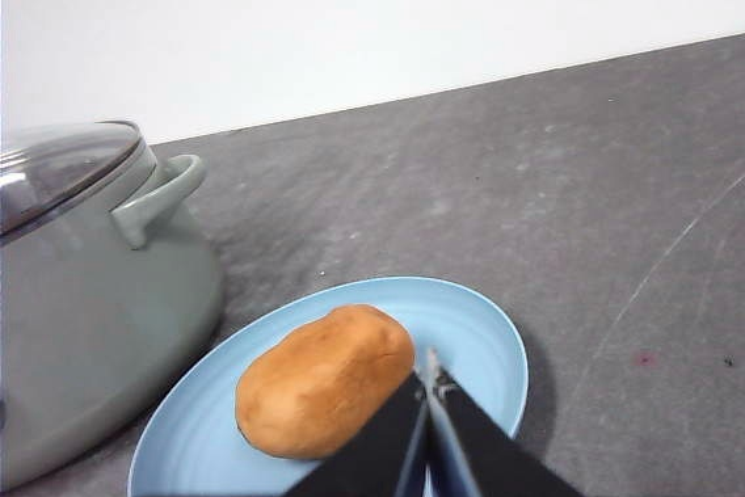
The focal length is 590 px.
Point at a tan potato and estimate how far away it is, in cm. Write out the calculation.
Pixel: (312, 390)
Opposite edges: (256, 446), (387, 315)
Size in pixels = sqrt((387 - 256)**2 + (446 - 315)**2) = 185 px
True size ~ 8.6 cm
Distance = focal length * true size / size in pixels = 590 * 8.6 / 185 = 27.4 cm
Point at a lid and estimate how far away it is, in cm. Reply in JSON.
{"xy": [33, 169], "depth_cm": 44.3}
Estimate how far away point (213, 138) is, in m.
0.893
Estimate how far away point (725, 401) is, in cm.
26.2
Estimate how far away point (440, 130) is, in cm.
66.1
